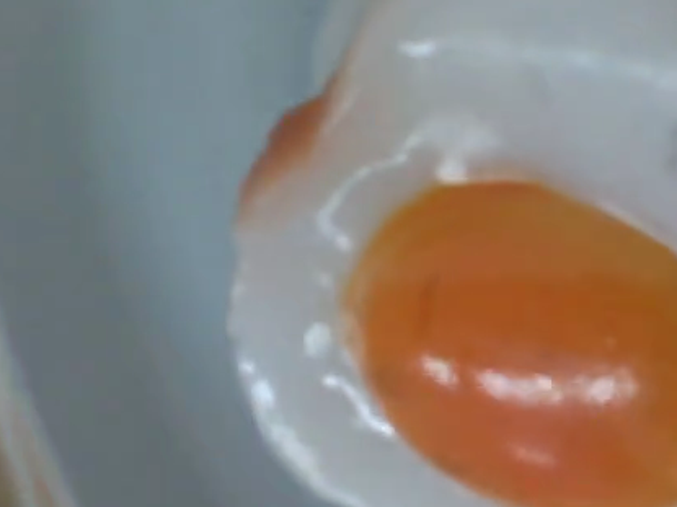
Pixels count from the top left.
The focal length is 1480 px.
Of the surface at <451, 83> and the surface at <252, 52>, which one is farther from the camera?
The surface at <252, 52>.
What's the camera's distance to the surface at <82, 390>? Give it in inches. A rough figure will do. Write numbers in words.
Seven inches.
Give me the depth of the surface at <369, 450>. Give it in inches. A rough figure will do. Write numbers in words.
Five inches.
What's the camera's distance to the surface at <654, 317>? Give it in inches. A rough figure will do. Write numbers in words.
Four inches.
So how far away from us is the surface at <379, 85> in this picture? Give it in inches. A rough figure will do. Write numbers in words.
Four inches.
